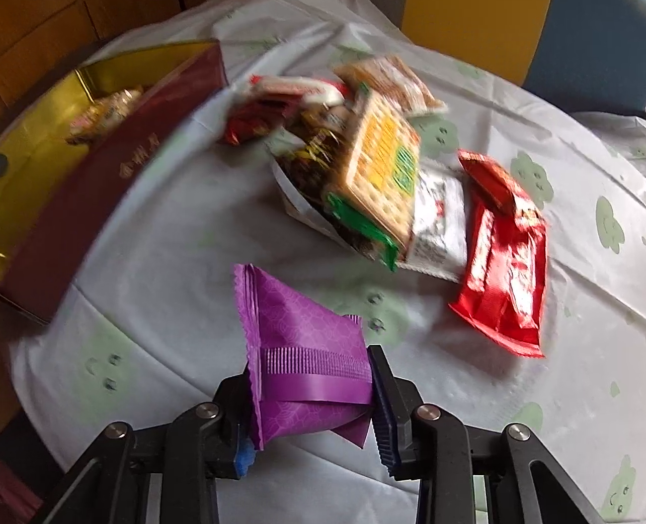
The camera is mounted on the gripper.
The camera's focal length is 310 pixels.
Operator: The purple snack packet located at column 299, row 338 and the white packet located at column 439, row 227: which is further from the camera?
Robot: the white packet
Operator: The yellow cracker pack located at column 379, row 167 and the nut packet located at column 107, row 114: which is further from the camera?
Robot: the nut packet
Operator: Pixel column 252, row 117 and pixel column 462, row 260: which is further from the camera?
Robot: pixel column 252, row 117
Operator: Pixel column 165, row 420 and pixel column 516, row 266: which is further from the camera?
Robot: pixel column 516, row 266
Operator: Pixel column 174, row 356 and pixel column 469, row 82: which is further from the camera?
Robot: pixel column 469, row 82
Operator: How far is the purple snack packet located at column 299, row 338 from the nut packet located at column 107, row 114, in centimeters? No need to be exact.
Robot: roughly 28cm
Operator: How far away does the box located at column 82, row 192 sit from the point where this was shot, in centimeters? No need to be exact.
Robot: roughly 15cm
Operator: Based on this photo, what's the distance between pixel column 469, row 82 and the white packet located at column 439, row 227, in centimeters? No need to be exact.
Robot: roughly 23cm
